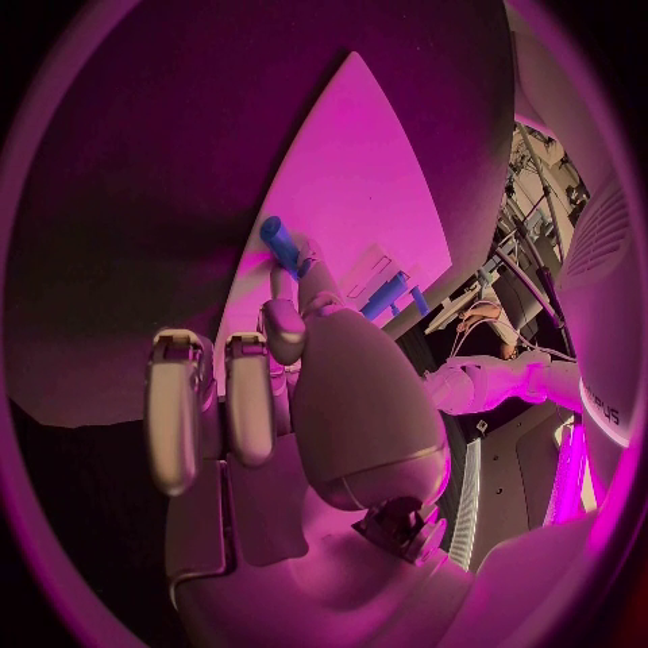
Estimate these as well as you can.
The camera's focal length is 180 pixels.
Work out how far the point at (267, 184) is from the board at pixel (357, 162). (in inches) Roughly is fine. 2
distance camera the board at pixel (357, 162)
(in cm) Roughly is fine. 9
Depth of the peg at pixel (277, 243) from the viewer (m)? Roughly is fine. 0.11
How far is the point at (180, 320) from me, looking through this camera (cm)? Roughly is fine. 13
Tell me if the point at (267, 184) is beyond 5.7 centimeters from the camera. Yes.
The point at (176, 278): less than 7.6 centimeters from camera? No.
